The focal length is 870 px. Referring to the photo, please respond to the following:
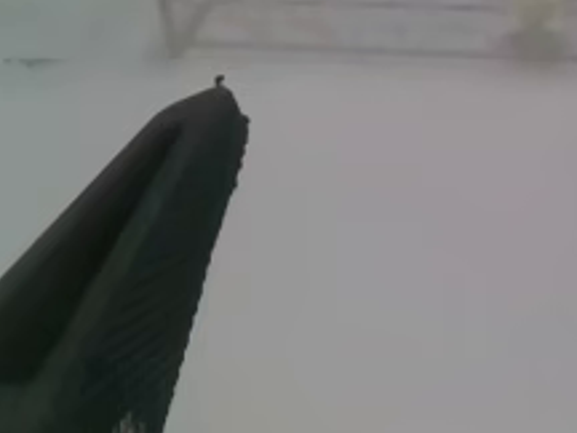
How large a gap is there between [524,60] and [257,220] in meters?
0.154

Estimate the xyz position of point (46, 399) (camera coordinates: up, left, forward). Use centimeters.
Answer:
(-1.6, 2.0, 8.4)

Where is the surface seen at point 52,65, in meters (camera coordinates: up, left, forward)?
(0.072, 0.107, 0.440)

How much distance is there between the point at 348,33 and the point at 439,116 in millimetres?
74

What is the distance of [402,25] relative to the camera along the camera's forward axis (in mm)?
416

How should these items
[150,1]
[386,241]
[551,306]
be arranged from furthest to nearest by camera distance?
[150,1]
[386,241]
[551,306]

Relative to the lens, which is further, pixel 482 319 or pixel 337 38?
pixel 337 38

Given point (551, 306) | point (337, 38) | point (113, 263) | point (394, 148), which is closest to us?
point (113, 263)

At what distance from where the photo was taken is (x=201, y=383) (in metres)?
0.293

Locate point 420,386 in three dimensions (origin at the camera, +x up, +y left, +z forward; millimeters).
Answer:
(-54, -42, 277)

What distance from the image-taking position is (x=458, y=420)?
0.873ft

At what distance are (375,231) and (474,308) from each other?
0.174ft

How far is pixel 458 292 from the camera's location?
11.90 inches

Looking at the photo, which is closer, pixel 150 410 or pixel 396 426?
pixel 150 410

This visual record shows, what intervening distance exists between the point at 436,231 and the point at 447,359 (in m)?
0.059

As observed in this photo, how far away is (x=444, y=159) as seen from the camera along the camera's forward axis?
355mm

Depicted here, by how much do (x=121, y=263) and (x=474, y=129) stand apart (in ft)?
0.946

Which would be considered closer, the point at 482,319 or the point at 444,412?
the point at 444,412

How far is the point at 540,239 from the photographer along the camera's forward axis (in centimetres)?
31.4

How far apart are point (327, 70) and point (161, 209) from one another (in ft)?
1.036

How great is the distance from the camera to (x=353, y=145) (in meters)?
0.368

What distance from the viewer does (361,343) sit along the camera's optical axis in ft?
0.963

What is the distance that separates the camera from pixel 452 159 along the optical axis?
35.4 centimetres
